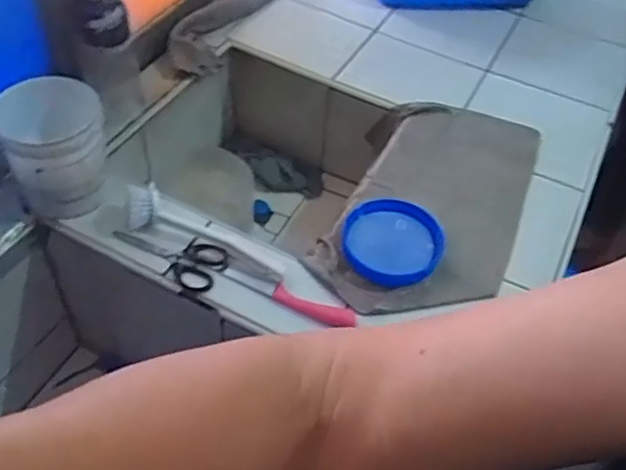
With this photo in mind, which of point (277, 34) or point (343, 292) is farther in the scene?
point (277, 34)

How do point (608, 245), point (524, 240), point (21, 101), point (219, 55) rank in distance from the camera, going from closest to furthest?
1. point (21, 101)
2. point (524, 240)
3. point (219, 55)
4. point (608, 245)

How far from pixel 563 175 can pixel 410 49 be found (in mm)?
344

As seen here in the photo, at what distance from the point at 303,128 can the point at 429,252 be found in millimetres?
410

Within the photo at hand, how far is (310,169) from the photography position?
3.705ft

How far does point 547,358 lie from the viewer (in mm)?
274

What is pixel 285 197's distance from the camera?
1097 millimetres

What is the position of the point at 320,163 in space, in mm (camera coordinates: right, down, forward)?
(13, -126, 1109)

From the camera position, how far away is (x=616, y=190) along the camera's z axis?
71.10 inches

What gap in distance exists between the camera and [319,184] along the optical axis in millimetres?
1102

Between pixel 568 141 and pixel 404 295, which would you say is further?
pixel 568 141

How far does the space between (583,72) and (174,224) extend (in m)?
0.71

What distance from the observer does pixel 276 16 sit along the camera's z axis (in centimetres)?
106.5

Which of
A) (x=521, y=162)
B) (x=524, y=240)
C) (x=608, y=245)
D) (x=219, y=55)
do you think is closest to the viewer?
(x=524, y=240)

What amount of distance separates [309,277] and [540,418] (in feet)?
1.53

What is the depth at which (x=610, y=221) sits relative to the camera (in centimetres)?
183.8

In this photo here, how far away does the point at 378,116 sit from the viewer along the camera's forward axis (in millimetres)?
979

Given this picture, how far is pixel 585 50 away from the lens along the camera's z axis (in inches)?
41.90

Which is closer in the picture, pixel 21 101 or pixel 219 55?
pixel 21 101

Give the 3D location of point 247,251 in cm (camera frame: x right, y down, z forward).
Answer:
(-7.7, 1.9, 74.1)

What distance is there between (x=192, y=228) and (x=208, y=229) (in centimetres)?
1.9

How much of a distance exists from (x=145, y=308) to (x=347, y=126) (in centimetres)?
43.8

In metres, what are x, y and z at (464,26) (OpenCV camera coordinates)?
(0.266, -0.366, 1.105)
